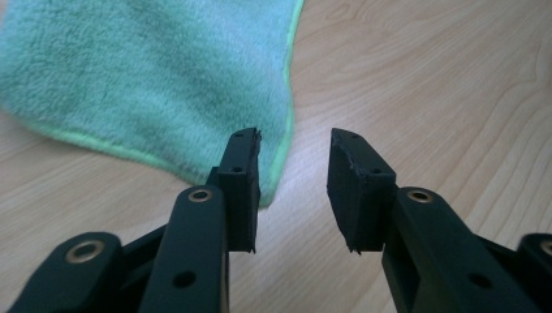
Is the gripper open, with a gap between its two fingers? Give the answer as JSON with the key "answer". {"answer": "yes"}
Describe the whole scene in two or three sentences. A soft blue-green cloth with a brighter green edge lies on a light wood-grain surface, filling the upper left of the view. Two black gripper fingers reach in from the bottom, with one corner of the cloth near the left finger. The right side of the surface is bare.
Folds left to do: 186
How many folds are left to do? There are 186 folds left to do.
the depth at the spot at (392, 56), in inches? 9.0 in.
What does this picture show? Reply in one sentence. A black two-fingered gripper is held open above a wood-grain surface, next to a fuzzy blue-green cloth.
